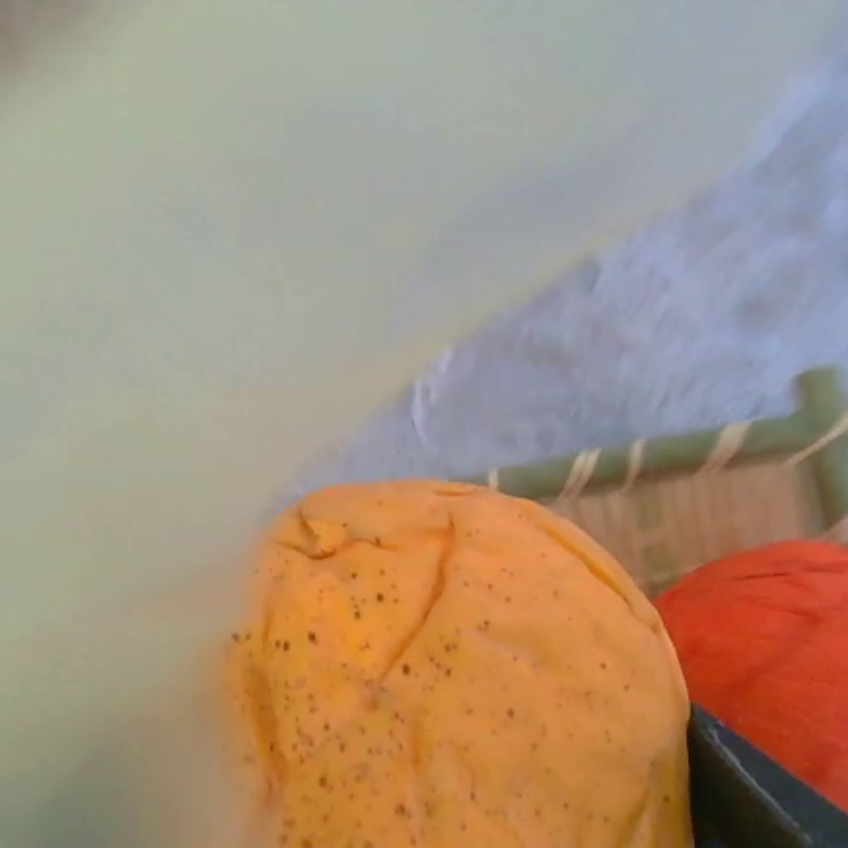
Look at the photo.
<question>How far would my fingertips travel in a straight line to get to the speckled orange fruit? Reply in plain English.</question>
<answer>2.1 cm in a straight line.</answer>
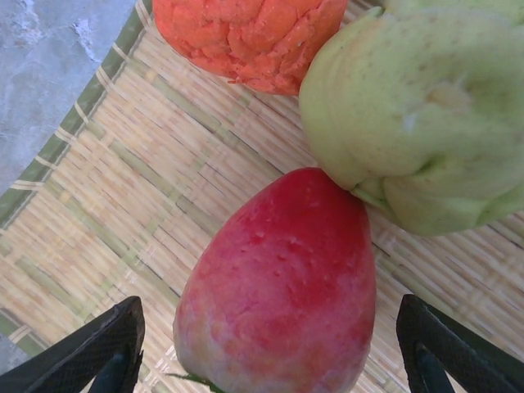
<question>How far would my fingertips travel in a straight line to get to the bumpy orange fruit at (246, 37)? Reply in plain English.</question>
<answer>7.8 cm in a straight line.</answer>
